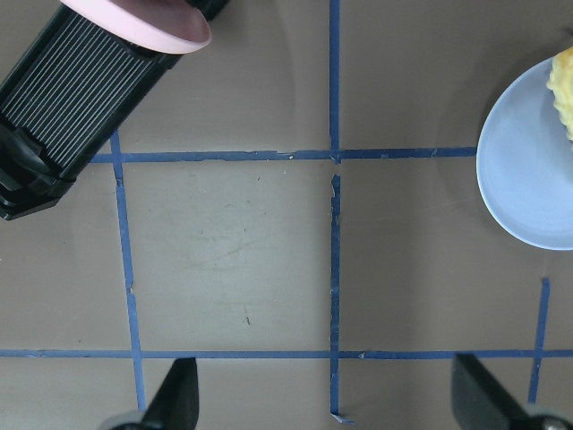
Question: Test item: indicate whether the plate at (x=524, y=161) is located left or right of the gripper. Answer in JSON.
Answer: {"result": "right"}

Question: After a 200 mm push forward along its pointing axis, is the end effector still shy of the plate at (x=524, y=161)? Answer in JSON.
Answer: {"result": true}

